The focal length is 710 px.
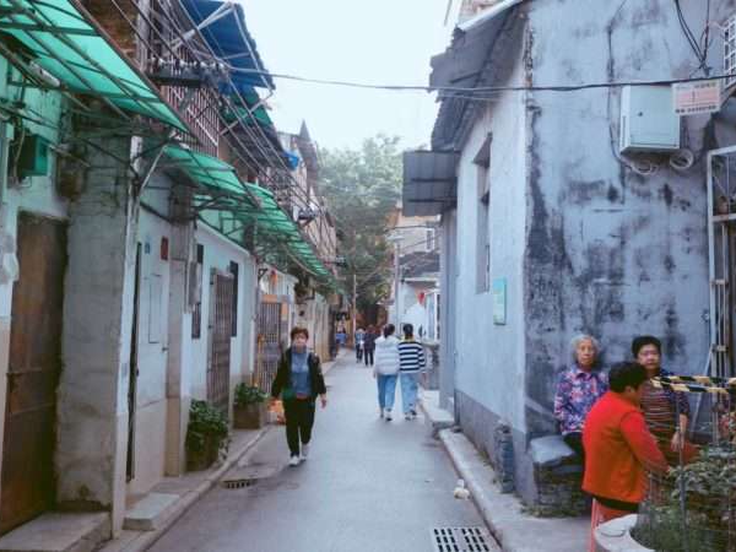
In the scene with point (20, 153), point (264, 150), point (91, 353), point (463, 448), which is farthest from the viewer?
point (264, 150)

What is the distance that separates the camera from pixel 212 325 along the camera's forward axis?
1105 cm

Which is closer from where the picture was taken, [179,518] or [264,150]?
[179,518]

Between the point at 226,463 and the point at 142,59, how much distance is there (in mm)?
5289

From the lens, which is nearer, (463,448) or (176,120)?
(176,120)

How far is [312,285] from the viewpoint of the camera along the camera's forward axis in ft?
97.6

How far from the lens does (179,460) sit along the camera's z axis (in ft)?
28.6

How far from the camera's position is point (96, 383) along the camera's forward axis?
6322 millimetres

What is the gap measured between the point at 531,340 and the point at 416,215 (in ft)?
30.5

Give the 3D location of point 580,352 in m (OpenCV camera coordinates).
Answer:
(1.98, 0.71, 6.69)

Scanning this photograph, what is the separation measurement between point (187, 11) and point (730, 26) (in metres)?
5.99

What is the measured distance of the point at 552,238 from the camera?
7318mm

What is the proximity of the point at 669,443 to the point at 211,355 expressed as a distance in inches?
273

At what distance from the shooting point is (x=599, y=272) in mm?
7336

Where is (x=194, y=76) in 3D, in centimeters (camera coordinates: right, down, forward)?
(-168, -193, 688)

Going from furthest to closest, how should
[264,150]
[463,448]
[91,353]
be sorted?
1. [264,150]
2. [463,448]
3. [91,353]

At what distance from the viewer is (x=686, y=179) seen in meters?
7.46

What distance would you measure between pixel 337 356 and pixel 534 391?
116 feet

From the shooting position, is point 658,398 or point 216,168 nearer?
point 658,398

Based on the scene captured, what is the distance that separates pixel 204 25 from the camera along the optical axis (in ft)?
27.6

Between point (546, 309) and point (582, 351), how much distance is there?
28.2 inches

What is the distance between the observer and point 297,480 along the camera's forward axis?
894 centimetres

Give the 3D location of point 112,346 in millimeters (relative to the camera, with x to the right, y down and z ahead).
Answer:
(-2283, 630, 6325)
